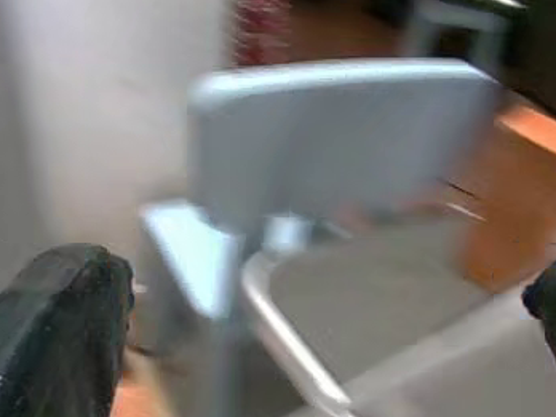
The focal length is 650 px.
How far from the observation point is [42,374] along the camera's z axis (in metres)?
0.068

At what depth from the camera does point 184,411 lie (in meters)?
0.996

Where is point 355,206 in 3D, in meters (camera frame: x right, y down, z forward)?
(0.099, -0.001, 0.825)

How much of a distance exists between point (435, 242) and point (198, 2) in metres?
0.487

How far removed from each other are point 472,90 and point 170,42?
451 mm

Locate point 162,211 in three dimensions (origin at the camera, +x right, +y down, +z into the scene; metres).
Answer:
(-0.186, 0.007, 1.039)

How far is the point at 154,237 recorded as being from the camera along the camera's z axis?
1.024 metres

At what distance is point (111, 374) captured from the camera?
0.303ft

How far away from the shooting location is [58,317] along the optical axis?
0.242ft

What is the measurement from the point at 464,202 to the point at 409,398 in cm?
47.7

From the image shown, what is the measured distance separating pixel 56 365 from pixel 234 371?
0.879 m

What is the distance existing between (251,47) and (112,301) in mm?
944

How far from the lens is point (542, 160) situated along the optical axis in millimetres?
668

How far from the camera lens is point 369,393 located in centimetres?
50.7

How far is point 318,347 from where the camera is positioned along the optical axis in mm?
664

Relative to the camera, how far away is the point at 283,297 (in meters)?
0.731

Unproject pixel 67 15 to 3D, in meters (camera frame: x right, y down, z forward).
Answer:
(-0.291, -0.267, 0.910)
